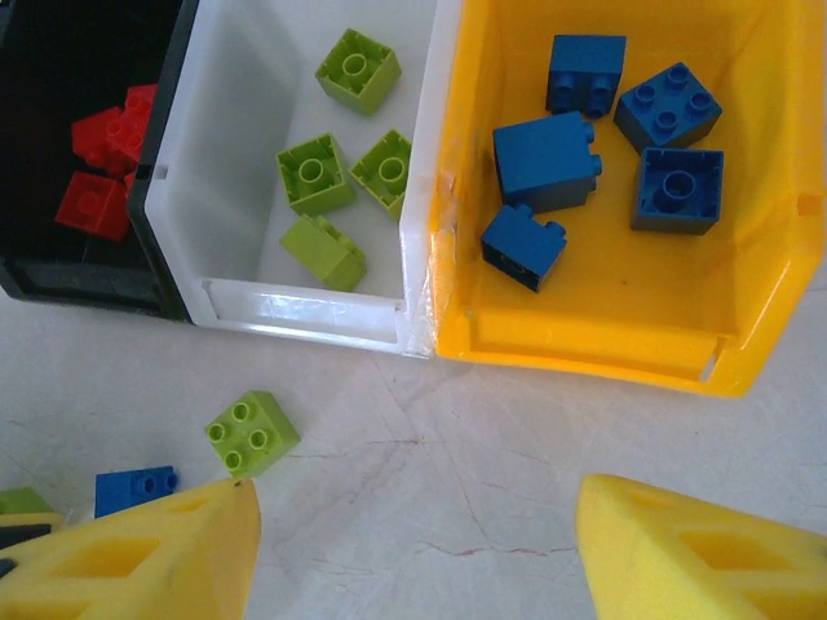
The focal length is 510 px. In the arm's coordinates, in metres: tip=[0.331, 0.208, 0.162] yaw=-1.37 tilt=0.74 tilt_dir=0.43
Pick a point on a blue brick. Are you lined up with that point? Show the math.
Blue brick: at (587, 61)
Spot straight below the gripper: (481, 467)
Gap right in the picture: about 0.059 m
Gap up in the picture: about 0.177 m
Picture right, in the arm's axes = (cos(yaw), sin(yaw)) = (cos(-1.37), sin(-1.37)) = (0.199, -0.980)
Picture up, in the arm's axes = (-sin(yaw), cos(yaw)) = (0.980, 0.199)
Move = gap right * picture right + gap up * picture up = 0.059 * (0.199, -0.980) + 0.177 * (0.980, 0.199) = (0.185, -0.023) m
Target = tip + move = (0.331, 0.208) + (0.185, -0.023) = (0.516, 0.185) m
Distance to move = sqrt(0.185^2 + (-0.023)^2) = 0.186 m
Lined up (within 0.02 m)? 0.186 >= 0.02, so no
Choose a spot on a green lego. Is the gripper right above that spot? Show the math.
Green lego: at (359, 70)
Spot straight below the gripper: (481, 467)
Gap right in the picture: about -0.054 m
Gap up in the picture: about 0.209 m
Picture right, in the arm's axes = (cos(yaw), sin(yaw)) = (cos(-1.37), sin(-1.37)) = (0.199, -0.980)
Picture up, in the arm's axes = (-sin(yaw), cos(yaw)) = (0.980, 0.199)
Move = gap right * picture right + gap up * picture up = -0.054 * (0.199, -0.980) + 0.209 * (0.980, 0.199) = (0.194, 0.095) m
Target = tip + move = (0.331, 0.208) + (0.194, 0.095) = (0.525, 0.303) m
Distance to move = sqrt(0.194^2 + 0.095^2) = 0.216 m
Lined up (within 0.02 m)? 0.216 >= 0.02, so no
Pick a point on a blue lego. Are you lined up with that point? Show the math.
Blue lego: at (669, 110)
Spot straight below the gripper: (481, 467)
Gap right in the picture: about 0.092 m
Gap up in the picture: about 0.152 m
Picture right, in the arm's axes = (cos(yaw), sin(yaw)) = (cos(-1.37), sin(-1.37)) = (0.199, -0.980)
Picture up, in the arm's axes = (-sin(yaw), cos(yaw)) = (0.980, 0.199)
Move = gap right * picture right + gap up * picture up = 0.092 * (0.199, -0.980) + 0.152 * (0.980, 0.199) = (0.167, -0.060) m
Target = tip + move = (0.331, 0.208) + (0.167, -0.060) = (0.498, 0.148) m
Distance to move = sqrt(0.167^2 + (-0.060)^2) = 0.177 m
Lined up (within 0.02 m)? 0.177 >= 0.02, so no
